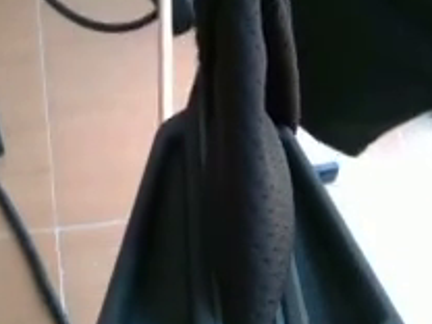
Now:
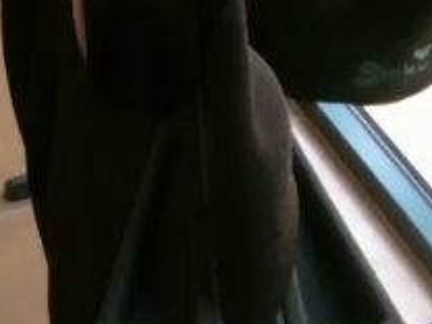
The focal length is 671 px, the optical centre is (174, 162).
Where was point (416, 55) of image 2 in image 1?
out of view
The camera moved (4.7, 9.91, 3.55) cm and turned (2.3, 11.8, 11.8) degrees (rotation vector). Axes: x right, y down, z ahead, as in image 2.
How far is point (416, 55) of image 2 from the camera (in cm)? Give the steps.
Same point in image 1: out of view, so can't triangulate
Estimated depth ~ 71.8 cm
